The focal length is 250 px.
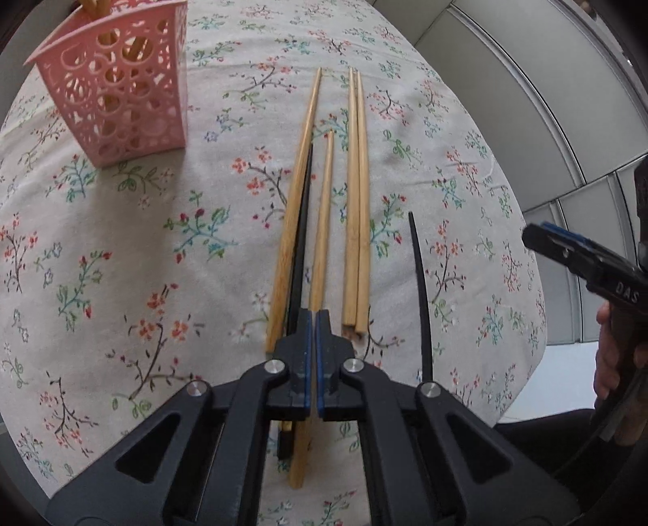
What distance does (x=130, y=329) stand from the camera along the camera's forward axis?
101 millimetres

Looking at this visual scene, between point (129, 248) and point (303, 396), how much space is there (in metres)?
0.116

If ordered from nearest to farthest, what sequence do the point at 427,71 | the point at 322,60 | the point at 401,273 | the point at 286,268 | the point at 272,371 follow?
the point at 272,371, the point at 286,268, the point at 401,273, the point at 322,60, the point at 427,71

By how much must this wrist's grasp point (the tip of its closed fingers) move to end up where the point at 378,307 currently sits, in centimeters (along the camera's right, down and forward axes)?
(4.1, -0.3, 1.7)

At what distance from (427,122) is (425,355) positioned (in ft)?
0.736

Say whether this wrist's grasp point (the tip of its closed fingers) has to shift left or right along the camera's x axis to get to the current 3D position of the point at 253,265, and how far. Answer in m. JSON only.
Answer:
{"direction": "left", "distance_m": 0.031}

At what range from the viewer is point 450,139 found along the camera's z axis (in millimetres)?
220

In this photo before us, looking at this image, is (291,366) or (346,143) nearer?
(291,366)

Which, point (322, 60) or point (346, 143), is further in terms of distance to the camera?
point (322, 60)

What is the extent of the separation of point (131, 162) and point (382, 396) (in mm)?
179

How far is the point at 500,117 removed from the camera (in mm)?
497

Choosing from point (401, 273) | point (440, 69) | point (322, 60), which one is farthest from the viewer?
point (440, 69)

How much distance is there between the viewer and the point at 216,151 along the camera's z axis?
14.0cm

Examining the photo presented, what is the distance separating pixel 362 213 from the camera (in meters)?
0.155

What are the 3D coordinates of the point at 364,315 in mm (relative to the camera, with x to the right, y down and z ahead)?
(29, 34, 137)

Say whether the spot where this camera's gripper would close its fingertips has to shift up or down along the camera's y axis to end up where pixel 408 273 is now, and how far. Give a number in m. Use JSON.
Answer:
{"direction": "up", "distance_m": 0.022}

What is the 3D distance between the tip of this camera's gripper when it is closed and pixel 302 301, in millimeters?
11

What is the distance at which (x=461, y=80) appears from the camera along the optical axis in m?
0.562

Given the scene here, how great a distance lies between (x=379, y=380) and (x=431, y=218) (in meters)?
0.148

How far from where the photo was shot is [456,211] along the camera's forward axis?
0.631 ft

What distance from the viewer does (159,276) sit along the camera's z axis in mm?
113

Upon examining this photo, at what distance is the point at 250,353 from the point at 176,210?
8.8 centimetres

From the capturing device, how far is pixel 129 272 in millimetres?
107

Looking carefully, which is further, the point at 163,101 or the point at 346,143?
the point at 346,143

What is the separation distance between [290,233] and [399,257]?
76 millimetres

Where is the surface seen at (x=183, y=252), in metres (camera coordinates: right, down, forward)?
(-0.068, -0.001, 0.120)

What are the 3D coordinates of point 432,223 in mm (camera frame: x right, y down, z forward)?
(94, -24, 179)
